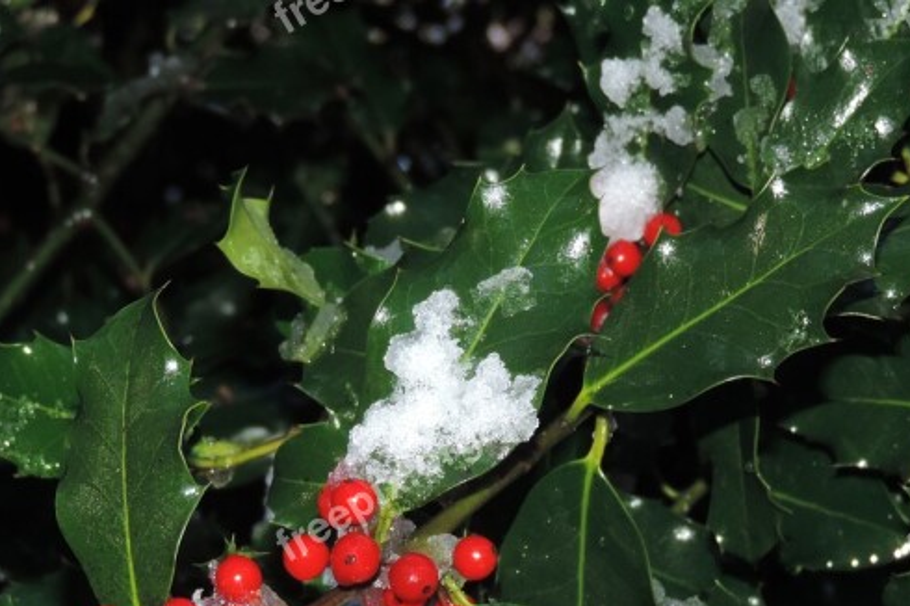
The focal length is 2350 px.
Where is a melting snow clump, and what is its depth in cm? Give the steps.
Pixel: (439, 404)
Endpoints: (370, 478), (491, 354)
Size in pixels = √((491 - 370)² + (478 - 354)²) = 173 px
Real size ≈ 2.9 cm
Depth = focal length · real size / size in pixels = 2350 · 2.9 / 173 = 39.4 cm
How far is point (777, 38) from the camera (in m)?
0.429
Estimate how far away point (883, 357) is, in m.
0.443
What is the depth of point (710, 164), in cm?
44.2
